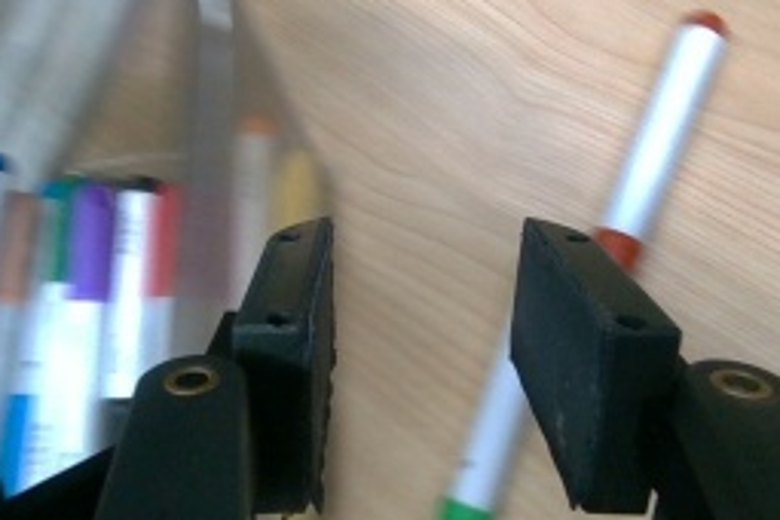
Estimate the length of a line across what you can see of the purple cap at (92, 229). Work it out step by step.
Real size: about 4.5 cm
Endpoints: (89, 298), (94, 185)
Size in the image = sqrt((94 - 89)^2 + (298 - 185)^2) = 113 px
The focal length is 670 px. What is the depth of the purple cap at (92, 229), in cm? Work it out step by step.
Depth = focal length * real size / size in the image = 670 * 4.5 / 113 = 26.7 cm
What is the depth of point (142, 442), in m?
0.062
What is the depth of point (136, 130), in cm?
29.7
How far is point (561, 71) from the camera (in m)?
0.253
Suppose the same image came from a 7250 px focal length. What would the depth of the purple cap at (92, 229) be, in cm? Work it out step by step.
Depth = focal length * real size / size in the image = 7250 * 4.5 / 113 = 288.7 cm
